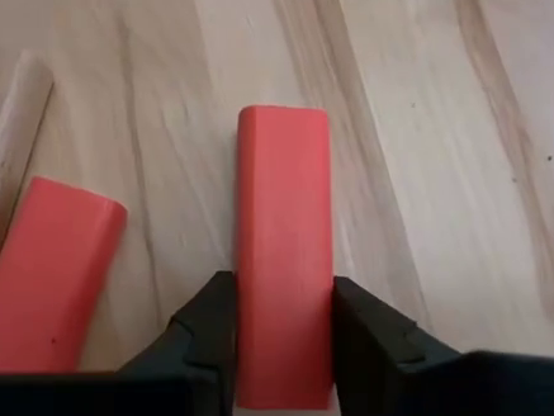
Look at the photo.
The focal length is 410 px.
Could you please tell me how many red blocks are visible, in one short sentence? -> There are two red blocks visible.
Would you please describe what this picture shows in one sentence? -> A black gripper has a red block between its fingers above a wood-grained surface, with another red block and a light wooden piece to the left.
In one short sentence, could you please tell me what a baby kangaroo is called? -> A baby kangaroo is called a joey.
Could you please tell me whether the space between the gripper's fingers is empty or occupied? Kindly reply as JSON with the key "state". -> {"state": "occupied"}
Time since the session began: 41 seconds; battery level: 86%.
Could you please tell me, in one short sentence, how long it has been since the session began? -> It has been 41 seconds since the session began.
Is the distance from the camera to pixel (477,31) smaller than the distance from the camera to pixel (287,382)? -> no
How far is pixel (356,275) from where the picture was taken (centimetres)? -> 11.2cm
